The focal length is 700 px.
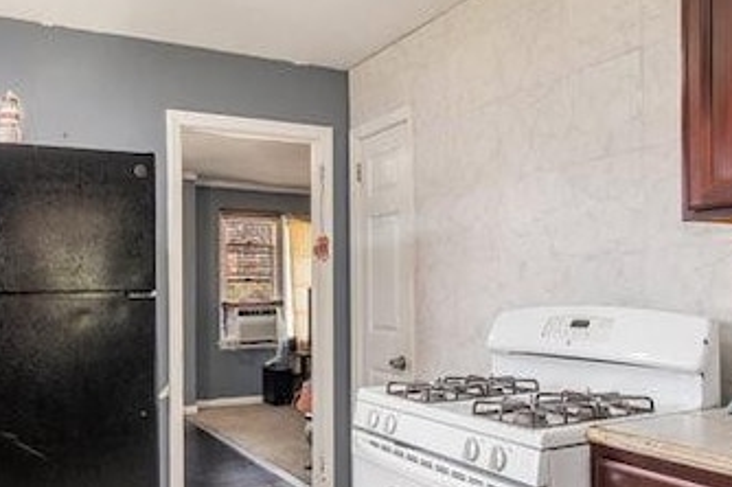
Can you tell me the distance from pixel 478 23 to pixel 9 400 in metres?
2.24

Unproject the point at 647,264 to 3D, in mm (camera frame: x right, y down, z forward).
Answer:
(850, 70, 2205)

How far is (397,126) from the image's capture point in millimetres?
3425

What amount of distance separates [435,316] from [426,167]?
2.20 feet

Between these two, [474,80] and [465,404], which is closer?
[465,404]

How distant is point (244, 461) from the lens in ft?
15.8

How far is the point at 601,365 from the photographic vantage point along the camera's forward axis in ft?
6.84

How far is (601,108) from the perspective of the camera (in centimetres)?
237

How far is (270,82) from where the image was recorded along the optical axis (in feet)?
11.9

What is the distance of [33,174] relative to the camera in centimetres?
206

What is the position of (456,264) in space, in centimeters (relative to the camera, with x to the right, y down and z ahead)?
(38, 9, 300)

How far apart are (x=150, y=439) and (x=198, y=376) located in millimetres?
5023

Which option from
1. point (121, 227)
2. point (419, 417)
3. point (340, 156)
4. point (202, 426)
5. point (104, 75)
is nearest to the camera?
point (419, 417)

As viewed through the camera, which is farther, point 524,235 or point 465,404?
point 524,235

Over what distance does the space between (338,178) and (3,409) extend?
2.17 m

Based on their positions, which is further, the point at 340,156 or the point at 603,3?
the point at 340,156

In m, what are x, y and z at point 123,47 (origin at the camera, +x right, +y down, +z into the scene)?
(-1.13, -0.90, 3.23)

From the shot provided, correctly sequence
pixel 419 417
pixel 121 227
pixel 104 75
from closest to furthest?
pixel 419 417 < pixel 121 227 < pixel 104 75

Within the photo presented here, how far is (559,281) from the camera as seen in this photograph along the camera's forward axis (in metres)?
2.50

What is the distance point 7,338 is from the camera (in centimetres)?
200

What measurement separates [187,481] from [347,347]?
1.52 m

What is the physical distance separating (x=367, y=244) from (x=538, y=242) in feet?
3.93

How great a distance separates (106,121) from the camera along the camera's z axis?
316 cm
